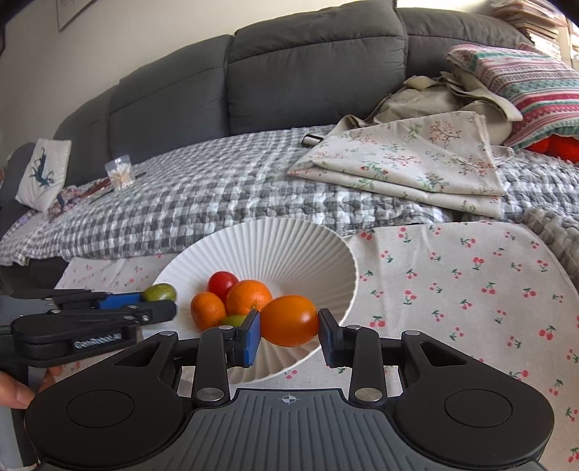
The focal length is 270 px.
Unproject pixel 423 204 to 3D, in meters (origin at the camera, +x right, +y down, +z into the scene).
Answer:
(0.169, -0.059, 0.310)

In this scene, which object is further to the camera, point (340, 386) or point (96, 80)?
point (96, 80)

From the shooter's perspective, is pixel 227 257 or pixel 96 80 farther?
pixel 96 80

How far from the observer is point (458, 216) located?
295mm

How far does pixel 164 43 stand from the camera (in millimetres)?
853

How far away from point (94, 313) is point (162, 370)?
0.13 meters

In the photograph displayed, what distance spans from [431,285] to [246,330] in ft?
0.68

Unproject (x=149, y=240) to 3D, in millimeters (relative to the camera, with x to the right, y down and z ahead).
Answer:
(-227, -16, 393)

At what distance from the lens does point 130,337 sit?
14.9cm

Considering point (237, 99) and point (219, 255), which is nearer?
point (219, 255)

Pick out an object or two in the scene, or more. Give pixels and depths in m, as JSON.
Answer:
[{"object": "white ribbed bowl", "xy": [289, 246], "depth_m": 0.302}, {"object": "orange tomato", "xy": [289, 320], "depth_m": 0.126}, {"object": "cherry-print cloth", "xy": [452, 282], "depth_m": 0.231}]

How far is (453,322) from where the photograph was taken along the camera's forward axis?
19.9 cm

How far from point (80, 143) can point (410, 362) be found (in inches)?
55.92

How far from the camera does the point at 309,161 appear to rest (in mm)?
359

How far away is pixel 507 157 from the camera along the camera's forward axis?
1.008 feet

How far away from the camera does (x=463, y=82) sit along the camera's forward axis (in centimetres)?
42.8

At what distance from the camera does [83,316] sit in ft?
0.45

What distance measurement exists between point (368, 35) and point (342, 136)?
43.9cm
